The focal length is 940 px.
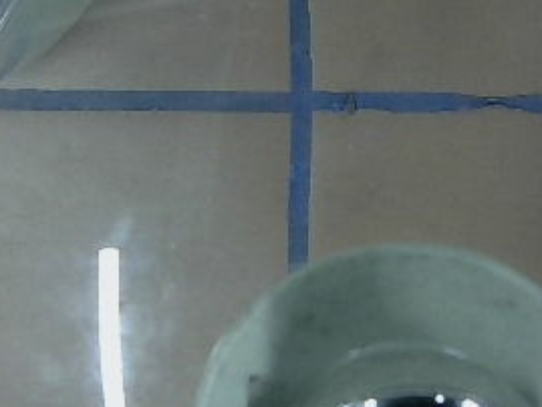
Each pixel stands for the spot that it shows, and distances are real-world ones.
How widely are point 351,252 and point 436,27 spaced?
0.979 ft

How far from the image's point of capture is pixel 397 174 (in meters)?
0.457

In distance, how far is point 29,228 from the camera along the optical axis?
0.464 m

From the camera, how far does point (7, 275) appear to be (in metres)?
0.452

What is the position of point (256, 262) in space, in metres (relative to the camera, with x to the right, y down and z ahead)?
(-0.007, 0.030, 0.474)

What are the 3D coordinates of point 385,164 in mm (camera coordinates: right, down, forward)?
(56, -19, 456)

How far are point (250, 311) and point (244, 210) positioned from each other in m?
0.309

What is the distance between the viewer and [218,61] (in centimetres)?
44.3

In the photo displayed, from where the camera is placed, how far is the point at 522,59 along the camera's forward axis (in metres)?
0.435

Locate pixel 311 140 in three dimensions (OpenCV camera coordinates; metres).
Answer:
(0.020, -0.031, 0.453)

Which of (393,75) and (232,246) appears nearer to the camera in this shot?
(393,75)

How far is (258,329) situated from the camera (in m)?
0.156

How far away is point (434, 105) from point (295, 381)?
1.018 feet

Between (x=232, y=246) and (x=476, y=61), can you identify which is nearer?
(x=476, y=61)

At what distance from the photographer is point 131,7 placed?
1.421 feet

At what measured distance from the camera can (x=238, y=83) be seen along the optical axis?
17.56 inches

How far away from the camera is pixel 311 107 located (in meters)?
0.448

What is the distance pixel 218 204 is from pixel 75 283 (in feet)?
0.252

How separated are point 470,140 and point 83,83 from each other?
18.7 cm

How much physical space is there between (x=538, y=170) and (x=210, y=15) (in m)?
0.176
